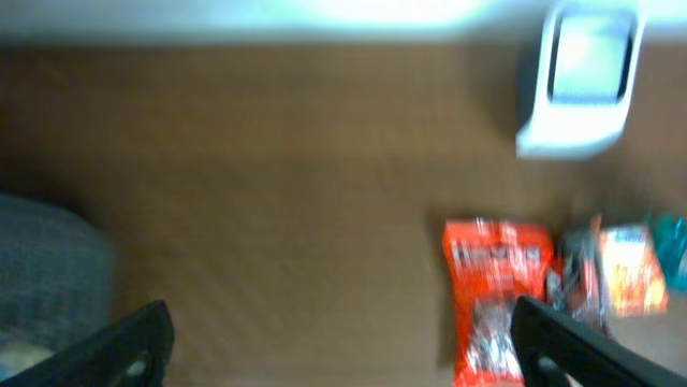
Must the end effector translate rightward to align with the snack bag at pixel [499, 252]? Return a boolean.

True

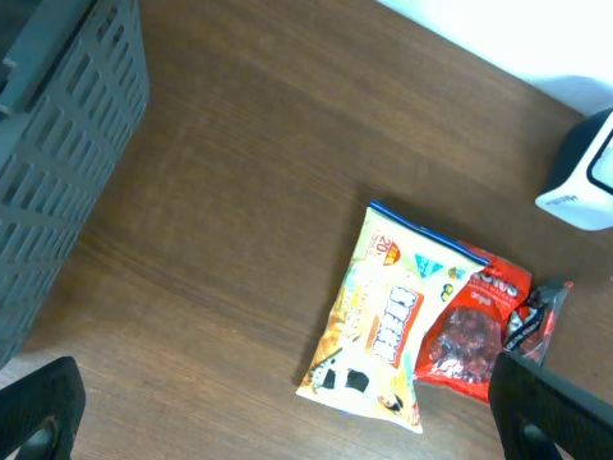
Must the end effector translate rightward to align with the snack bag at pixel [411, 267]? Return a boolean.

True

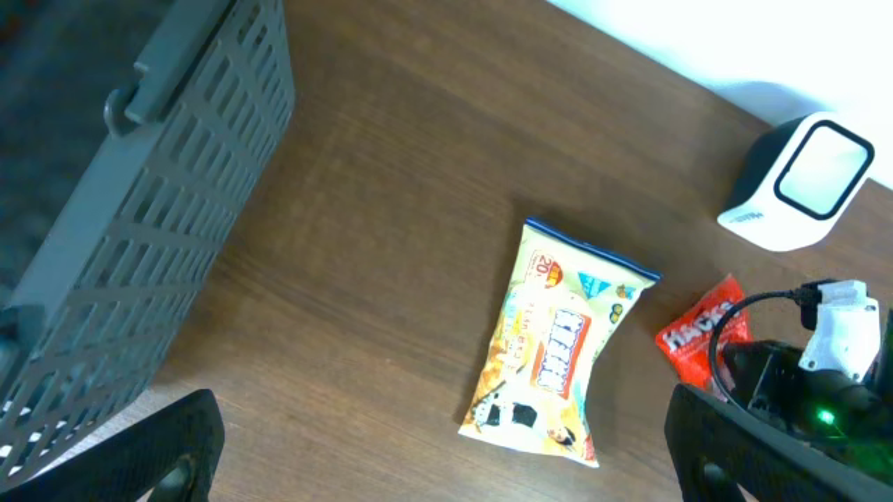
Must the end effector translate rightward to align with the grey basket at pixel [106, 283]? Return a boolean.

False

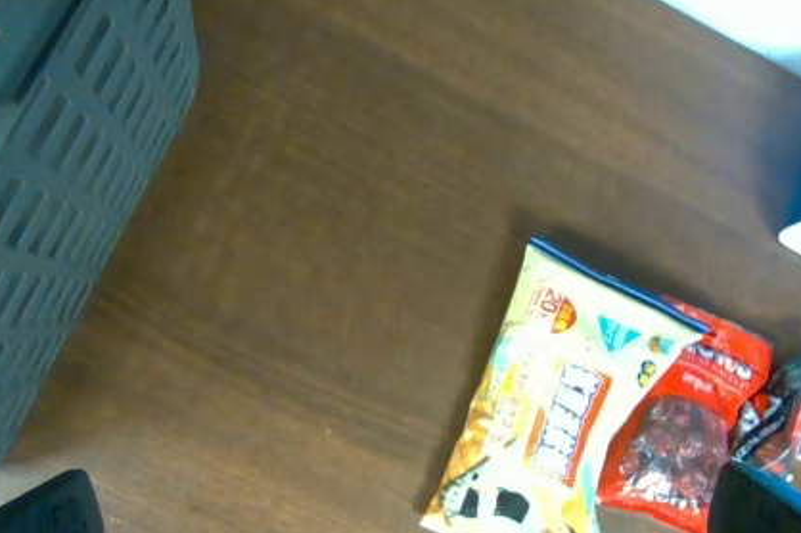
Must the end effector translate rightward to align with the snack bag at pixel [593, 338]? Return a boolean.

True

